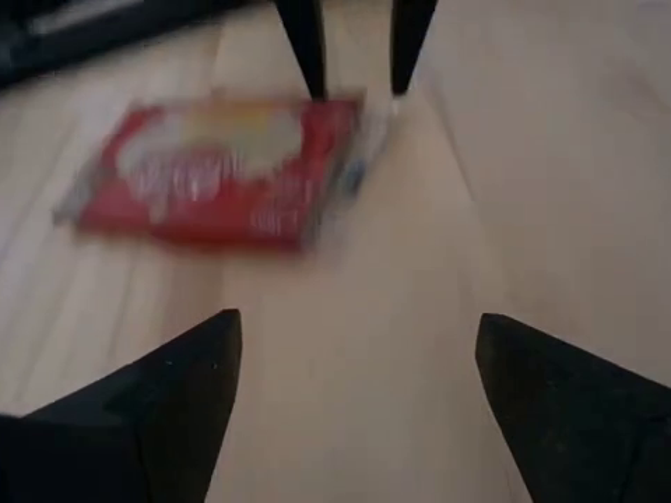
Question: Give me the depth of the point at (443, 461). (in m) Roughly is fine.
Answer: ~0.13 m

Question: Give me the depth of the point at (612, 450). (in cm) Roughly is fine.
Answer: ~6 cm

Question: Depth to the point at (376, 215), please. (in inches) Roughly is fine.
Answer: ~8 in

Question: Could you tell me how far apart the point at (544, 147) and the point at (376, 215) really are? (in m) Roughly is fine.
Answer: ~0.08 m

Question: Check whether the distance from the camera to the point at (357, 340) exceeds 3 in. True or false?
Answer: true

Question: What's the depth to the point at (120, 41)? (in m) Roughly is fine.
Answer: ~0.41 m

